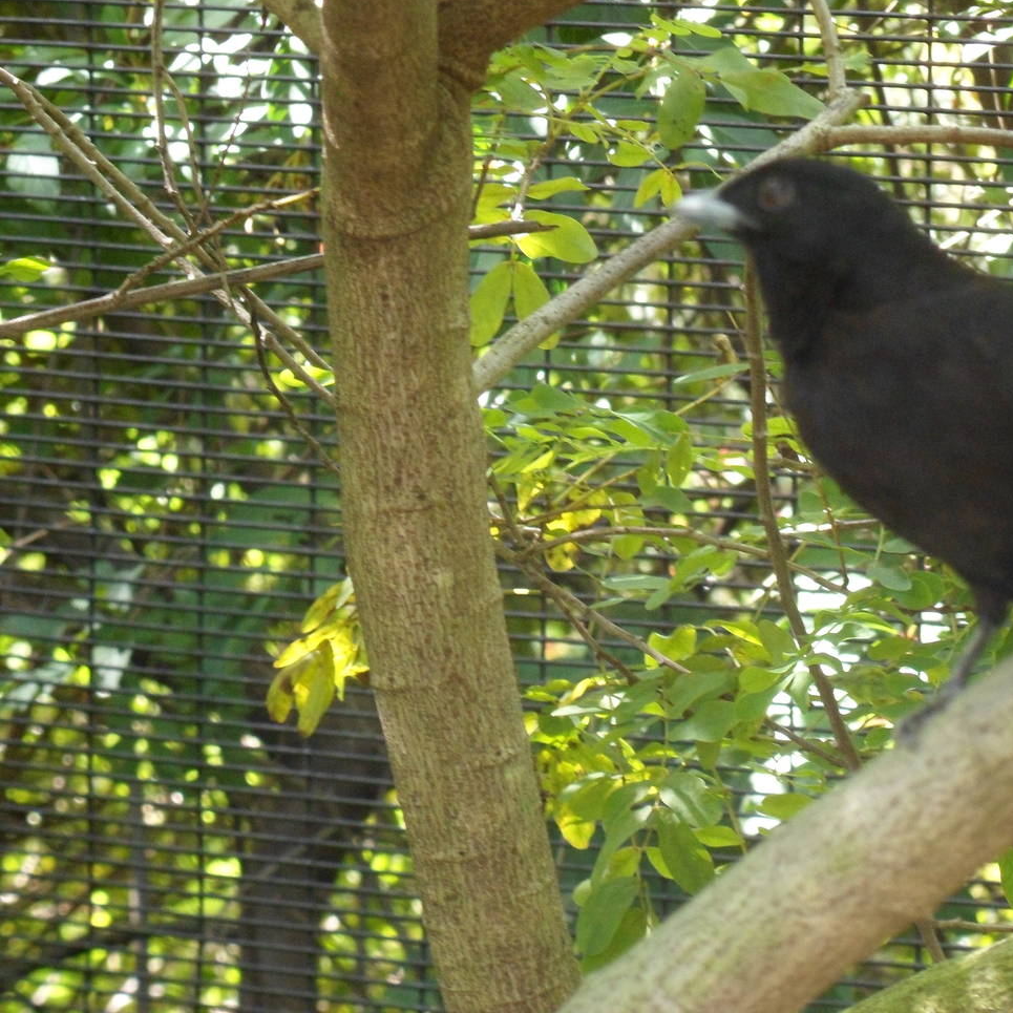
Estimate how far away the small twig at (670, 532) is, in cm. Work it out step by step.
Endpoints: (569, 532), (838, 590)
True size ≈ 13.8 cm
Apparent size = √((838 − 569)² + (590 − 532)²) = 275 px
Focal length ≈ 9780 px
Distance from the camera = focal length × true size / apparent size = 9780 × 13.8 / 275 = 490.8 cm
